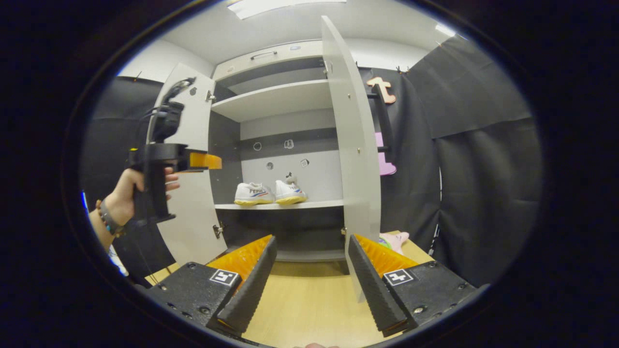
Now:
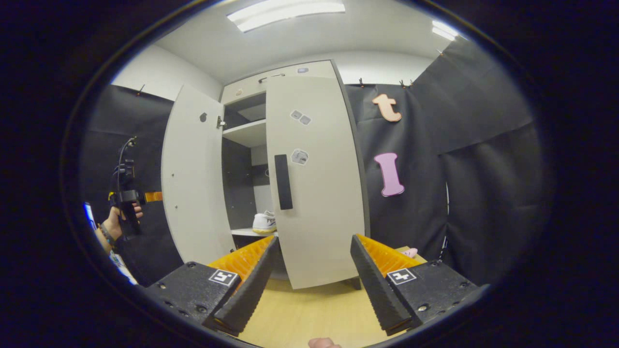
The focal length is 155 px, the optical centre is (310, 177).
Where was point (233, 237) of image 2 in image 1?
[216, 211]
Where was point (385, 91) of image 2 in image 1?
[381, 75]
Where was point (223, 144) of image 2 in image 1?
[211, 117]
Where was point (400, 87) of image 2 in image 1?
[396, 72]
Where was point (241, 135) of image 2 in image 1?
[230, 109]
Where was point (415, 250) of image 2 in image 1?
[406, 234]
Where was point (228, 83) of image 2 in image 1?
[220, 62]
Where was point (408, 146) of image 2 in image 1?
[402, 128]
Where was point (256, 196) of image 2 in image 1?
[243, 171]
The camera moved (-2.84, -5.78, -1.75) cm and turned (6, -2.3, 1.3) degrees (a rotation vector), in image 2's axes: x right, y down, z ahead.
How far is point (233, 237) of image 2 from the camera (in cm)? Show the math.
Same point in image 1: (216, 211)
Lens distortion: too large to triangulate
Depth ≈ 50.9 cm
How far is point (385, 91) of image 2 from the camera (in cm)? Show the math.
Same point in image 1: (381, 75)
Lens distortion: too large to triangulate
Depth ≈ 98.2 cm
